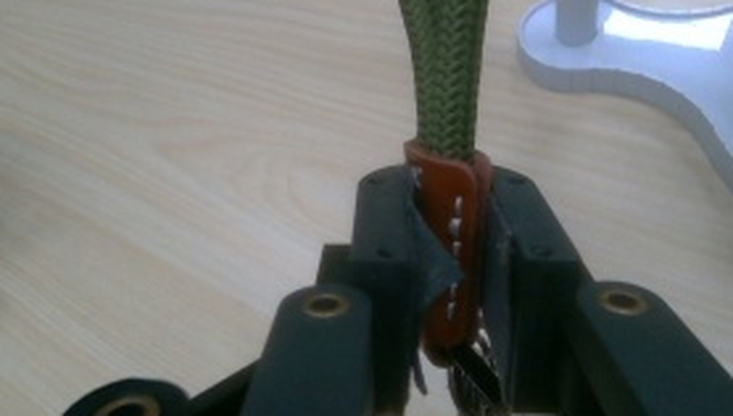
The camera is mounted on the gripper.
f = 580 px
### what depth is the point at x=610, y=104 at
Approximately 26.4 cm.

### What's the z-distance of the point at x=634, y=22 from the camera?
Approximately 27.0 cm.

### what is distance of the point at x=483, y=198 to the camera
Approximately 9.5 cm.

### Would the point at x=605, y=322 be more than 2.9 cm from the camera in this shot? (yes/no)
Yes.

